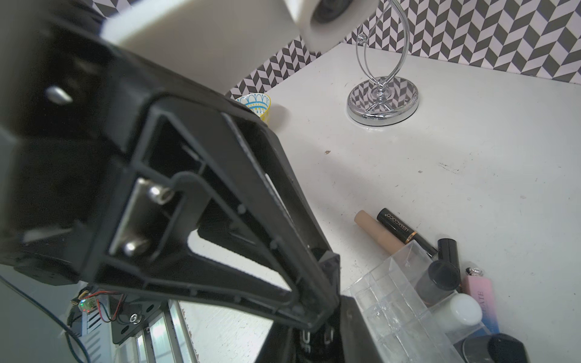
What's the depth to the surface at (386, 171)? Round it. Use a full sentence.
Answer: The surface at (386, 171) lies at roughly 34 centimetres from the camera.
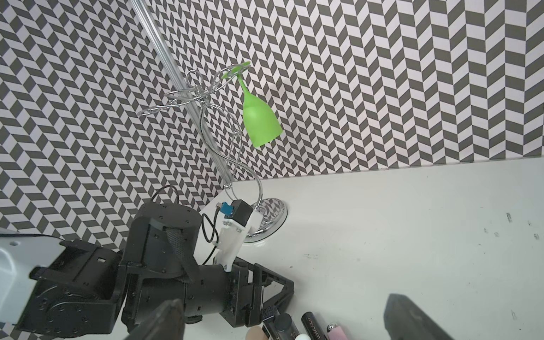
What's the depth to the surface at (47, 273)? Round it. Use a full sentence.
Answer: The surface at (47, 273) lies at roughly 20 centimetres from the camera.
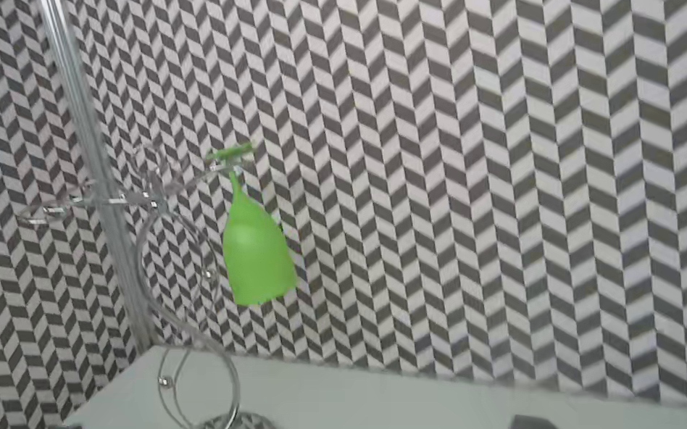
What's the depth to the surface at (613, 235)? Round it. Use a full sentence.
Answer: The surface at (613, 235) lies at roughly 56 centimetres from the camera.
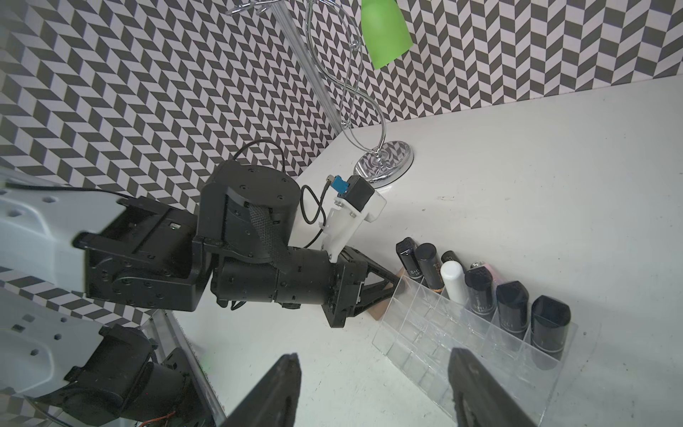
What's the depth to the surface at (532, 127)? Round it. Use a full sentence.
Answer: The surface at (532, 127) lies at roughly 43 centimetres from the camera.
